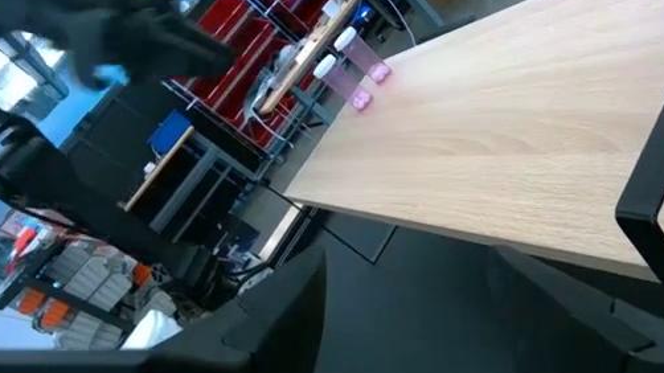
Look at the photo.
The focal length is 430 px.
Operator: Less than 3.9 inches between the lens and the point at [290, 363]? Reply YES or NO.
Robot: YES
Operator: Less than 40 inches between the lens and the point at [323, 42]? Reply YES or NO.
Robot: NO
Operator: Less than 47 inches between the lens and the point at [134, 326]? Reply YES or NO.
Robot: NO
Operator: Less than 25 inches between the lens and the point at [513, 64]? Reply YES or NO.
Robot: YES
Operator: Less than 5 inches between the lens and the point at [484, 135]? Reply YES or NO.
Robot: NO
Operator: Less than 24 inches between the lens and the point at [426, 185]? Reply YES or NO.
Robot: YES
